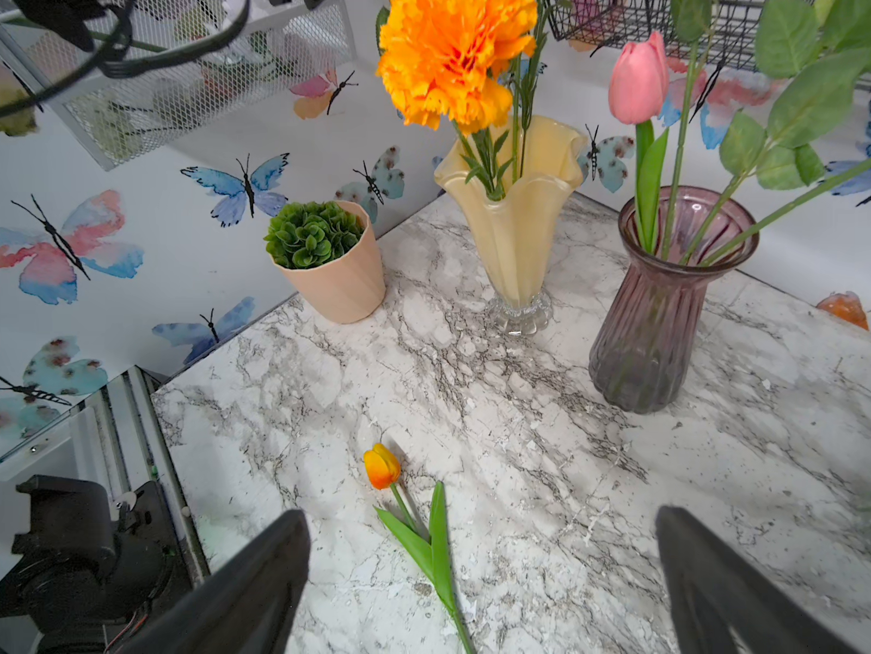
(1) Swiping the pink tulip at 638,80 toward the gripper: right or left, from the camera's view?
Solution: Left.
(2) If you stuck a marker halfway between the orange tulip at 382,464 and the creamy yellow vase at 513,227, which side of the marker would the orange tulip at 382,464 be on, left or right?
Solution: Left.
(3) Would a rightward sideways sweep of the gripper, in the camera's view, be the direction that could clip the purple vase at 655,317?
Solution: Yes.
(4) If a ripple spread out evenly in all directions from the camera, which object would it pass second, the pink tulip at 638,80 or the orange tulip at 382,464?
Solution: The orange tulip.
(5) Is the pink tulip at 638,80 less or more of a hazard to an arm working on the left side of the view than to one on the right?
Solution: Less.
(6) Under the rule 'ignore the purple vase at 655,317 unless it is the nearer of it and the pink tulip at 638,80 to the lens', is the purple vase at 655,317 ignored?
Solution: Yes.
